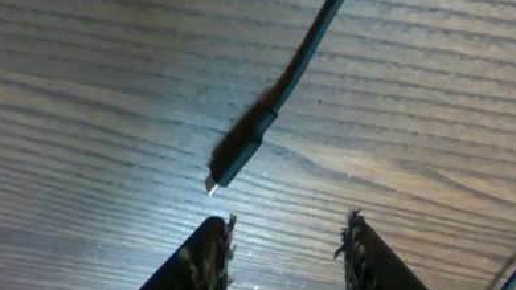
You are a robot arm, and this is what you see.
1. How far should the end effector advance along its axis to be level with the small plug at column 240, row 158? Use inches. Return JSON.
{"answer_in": 2.7}
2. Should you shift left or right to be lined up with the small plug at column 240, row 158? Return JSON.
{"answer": "left"}
